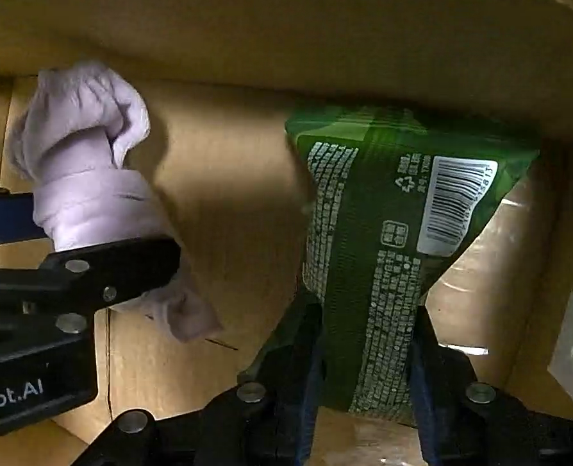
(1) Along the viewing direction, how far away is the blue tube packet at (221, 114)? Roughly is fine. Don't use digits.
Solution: can't see any blue tube packet
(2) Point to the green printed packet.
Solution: (386, 242)
